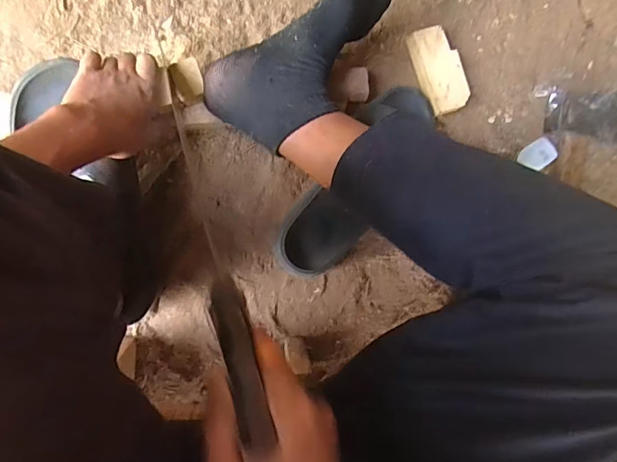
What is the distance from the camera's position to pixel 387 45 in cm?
56.5

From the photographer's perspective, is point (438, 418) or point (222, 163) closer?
point (438, 418)

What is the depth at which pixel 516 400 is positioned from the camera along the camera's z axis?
0.32 meters

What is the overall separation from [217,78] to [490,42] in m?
0.37

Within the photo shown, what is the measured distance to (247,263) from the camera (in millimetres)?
551

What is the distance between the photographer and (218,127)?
1.697 feet

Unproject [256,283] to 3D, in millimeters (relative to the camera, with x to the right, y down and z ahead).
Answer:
(-64, 66, 553)

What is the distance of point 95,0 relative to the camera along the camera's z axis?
51.6 centimetres

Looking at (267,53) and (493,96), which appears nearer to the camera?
(267,53)

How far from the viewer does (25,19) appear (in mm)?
510

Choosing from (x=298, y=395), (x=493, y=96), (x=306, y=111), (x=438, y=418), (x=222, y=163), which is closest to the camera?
(x=298, y=395)

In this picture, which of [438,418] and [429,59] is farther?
[429,59]

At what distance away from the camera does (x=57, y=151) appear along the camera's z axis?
1.092 feet

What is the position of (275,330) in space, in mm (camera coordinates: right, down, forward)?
(-41, 125, 557)

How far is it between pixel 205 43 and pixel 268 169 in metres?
0.16

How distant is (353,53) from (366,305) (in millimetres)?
321

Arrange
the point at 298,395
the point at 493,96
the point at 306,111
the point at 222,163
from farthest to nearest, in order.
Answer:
the point at 493,96
the point at 222,163
the point at 306,111
the point at 298,395

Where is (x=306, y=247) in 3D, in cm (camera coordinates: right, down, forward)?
(-0.3, 1.9, 52.5)

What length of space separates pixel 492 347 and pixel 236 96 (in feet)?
1.07

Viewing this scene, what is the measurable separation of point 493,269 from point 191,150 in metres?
0.35

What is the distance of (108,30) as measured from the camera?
1.700 feet

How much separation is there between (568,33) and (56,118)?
1.990 feet

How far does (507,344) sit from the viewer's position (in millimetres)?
329
